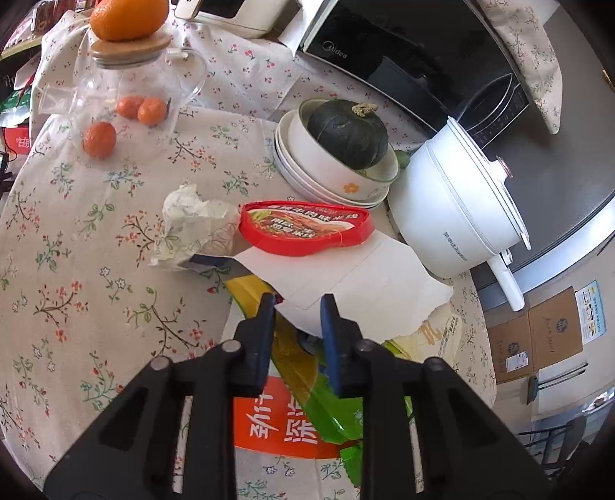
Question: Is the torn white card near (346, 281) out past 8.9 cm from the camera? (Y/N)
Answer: Y

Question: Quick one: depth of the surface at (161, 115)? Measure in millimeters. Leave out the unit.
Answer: 224

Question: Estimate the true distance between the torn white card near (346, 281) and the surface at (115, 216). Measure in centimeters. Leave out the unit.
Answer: 20.4

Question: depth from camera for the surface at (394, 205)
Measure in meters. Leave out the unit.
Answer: 0.336

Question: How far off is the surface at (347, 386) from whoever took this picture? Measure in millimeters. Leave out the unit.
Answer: 65

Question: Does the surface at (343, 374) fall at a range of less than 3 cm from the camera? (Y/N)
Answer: N

